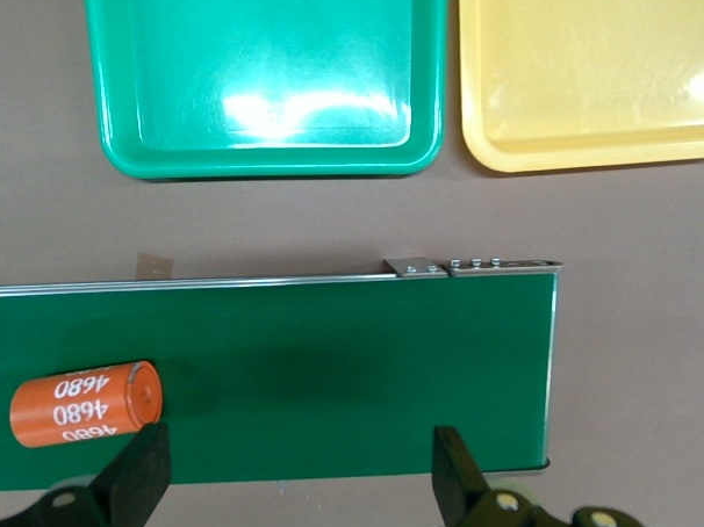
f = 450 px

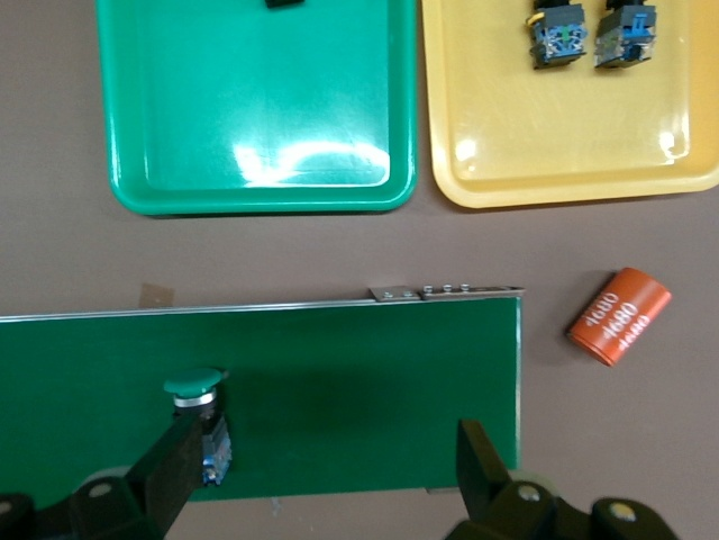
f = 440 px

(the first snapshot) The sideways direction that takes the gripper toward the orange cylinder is left.
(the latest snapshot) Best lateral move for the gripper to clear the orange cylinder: left.
